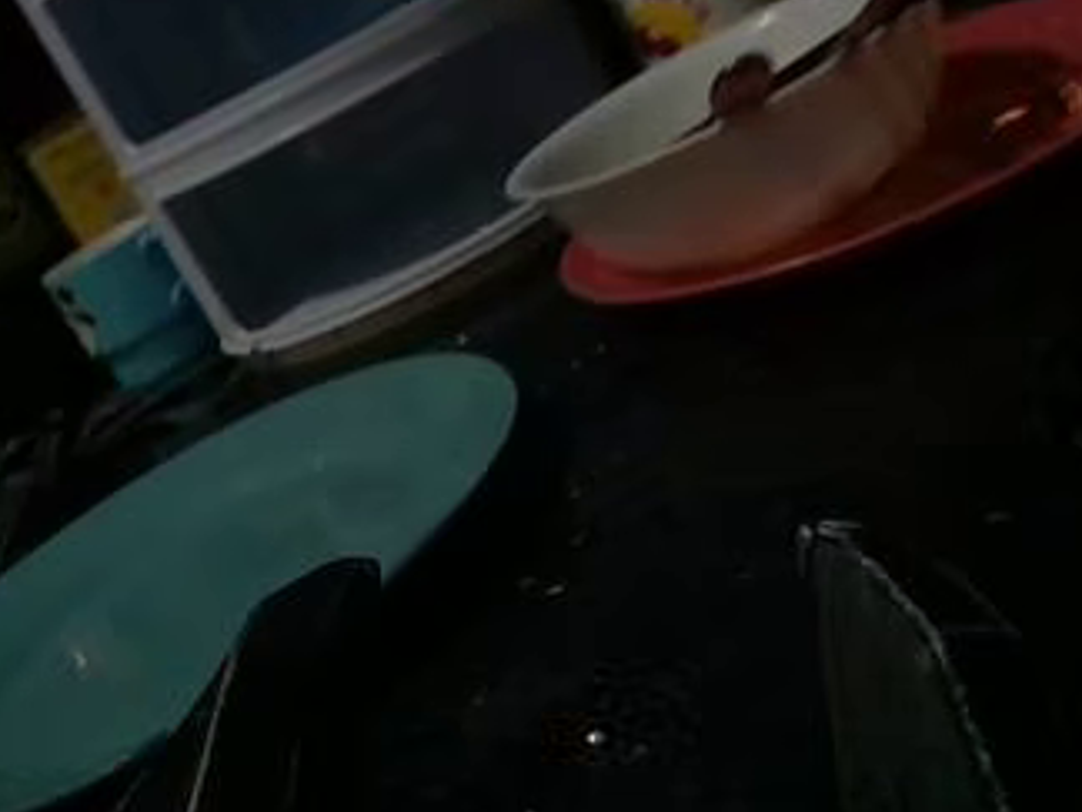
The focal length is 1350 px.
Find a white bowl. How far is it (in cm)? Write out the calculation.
Pixel: (656, 198)
Opposite edges: (572, 230), (937, 41)
Span in pixels = √((937 - 572)² + (230 - 41)²) = 411 px
True span ≈ 11.9 cm
Distance = focal length · true span / span in pixels = 1350 · 11.9 / 411 = 39.1 cm
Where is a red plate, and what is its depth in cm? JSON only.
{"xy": [1040, 71], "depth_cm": 40.4}
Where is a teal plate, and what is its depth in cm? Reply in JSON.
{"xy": [98, 639], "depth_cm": 39.7}
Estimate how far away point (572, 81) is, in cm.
62.3
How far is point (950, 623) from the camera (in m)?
0.085
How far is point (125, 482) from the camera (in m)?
0.596
